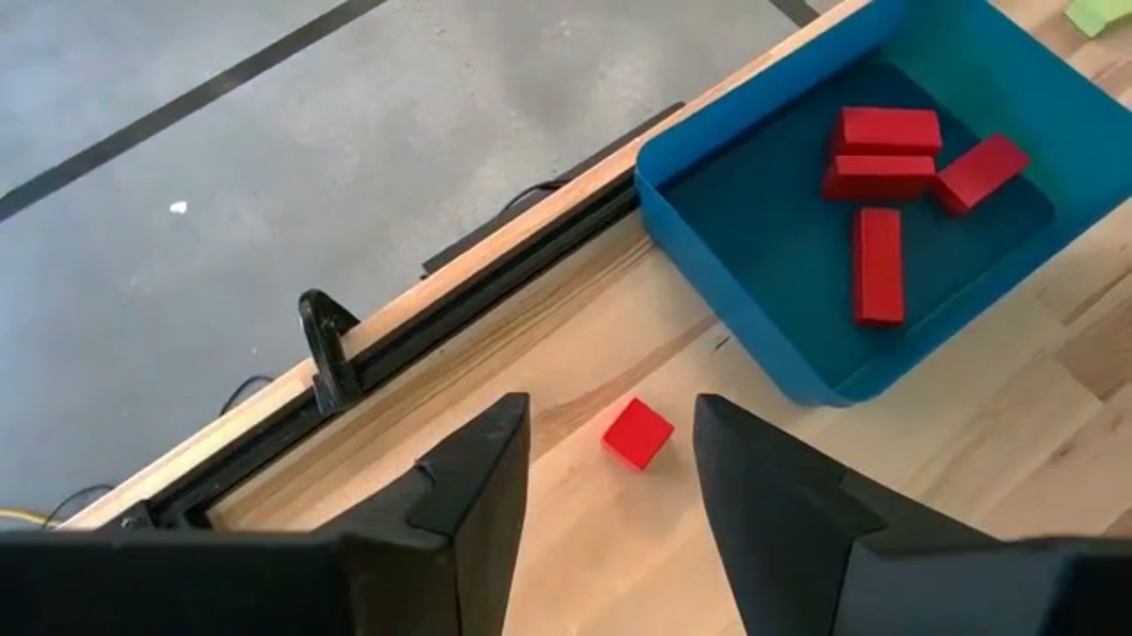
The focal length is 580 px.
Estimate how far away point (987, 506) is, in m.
0.322
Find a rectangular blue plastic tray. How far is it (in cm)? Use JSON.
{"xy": [933, 53], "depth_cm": 39.4}
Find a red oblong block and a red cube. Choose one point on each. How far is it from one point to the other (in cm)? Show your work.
Red oblong block: pixel (996, 159), depth ≈ 37.3 cm
Red cube: pixel (634, 439), depth ≈ 31.6 cm
Offset across the image ≈ 29.9 cm
Depth offset = 37.3 - 31.6 = 5.7 cm
Total distance = sqrt(offset across the image^2 + depth offset^2) = sqrt(29.9^2 + 5.7^2) = 30.4 cm
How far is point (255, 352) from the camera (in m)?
1.313
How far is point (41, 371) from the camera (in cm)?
132.3
